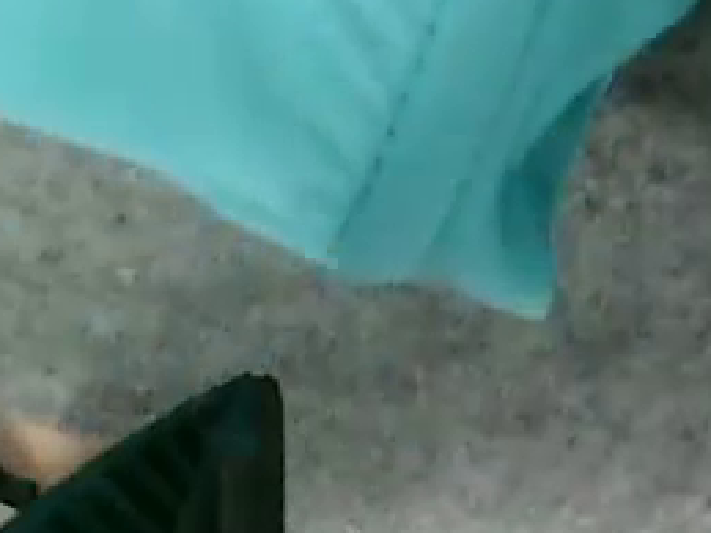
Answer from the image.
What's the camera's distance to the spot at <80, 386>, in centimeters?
About 21.1 centimeters.
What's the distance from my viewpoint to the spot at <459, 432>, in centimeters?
I'd estimate 19.8 centimeters.
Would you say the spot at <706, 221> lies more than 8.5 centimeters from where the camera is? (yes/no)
yes
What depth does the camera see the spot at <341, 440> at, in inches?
About 8.1 inches from the camera.
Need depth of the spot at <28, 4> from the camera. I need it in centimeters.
15.0 centimeters from the camera.
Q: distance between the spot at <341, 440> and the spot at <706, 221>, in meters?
Roughly 0.076 meters.
